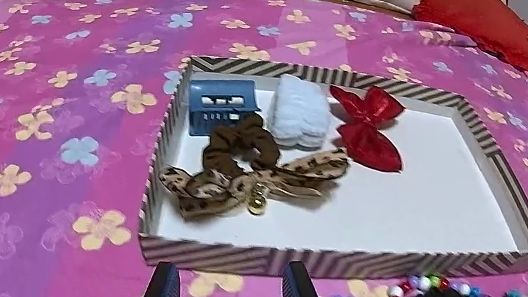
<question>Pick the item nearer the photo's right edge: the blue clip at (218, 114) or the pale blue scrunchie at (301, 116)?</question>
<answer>the pale blue scrunchie</answer>
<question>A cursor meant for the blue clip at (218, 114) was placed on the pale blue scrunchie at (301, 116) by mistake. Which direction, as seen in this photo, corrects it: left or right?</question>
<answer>left</answer>
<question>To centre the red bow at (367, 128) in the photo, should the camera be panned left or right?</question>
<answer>right</answer>
